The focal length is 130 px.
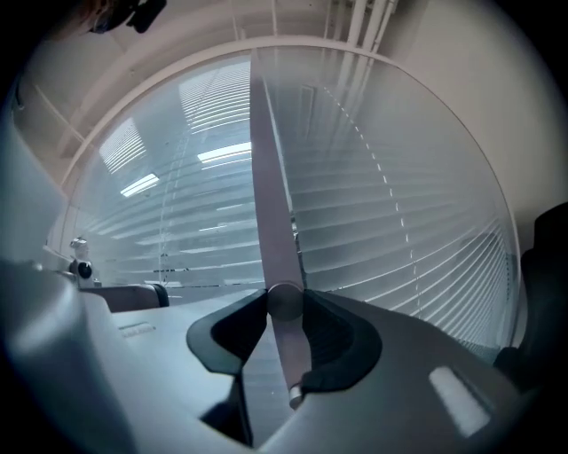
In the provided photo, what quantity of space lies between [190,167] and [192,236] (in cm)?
12.4

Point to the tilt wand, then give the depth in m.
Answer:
[270,221], 0.115 m

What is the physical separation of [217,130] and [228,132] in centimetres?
2.7

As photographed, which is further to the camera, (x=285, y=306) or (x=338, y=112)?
(x=338, y=112)

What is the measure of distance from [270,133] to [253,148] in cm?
2.9

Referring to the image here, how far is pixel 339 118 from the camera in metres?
0.213

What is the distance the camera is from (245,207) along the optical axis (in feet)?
0.550

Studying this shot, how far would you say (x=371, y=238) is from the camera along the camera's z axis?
0.149 m

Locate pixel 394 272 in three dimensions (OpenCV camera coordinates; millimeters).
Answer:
(137, 60, 135)

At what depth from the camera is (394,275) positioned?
5.28 inches

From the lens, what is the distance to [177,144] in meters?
0.207

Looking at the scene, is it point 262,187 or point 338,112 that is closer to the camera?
point 262,187

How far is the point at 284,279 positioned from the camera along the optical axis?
0.108 m

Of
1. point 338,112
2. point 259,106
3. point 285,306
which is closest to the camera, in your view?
point 285,306

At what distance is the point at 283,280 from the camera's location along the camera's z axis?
0.354 ft

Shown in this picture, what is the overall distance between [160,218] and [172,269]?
85 mm

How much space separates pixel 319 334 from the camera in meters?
0.078

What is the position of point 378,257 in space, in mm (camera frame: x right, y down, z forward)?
(114, 40, 143)
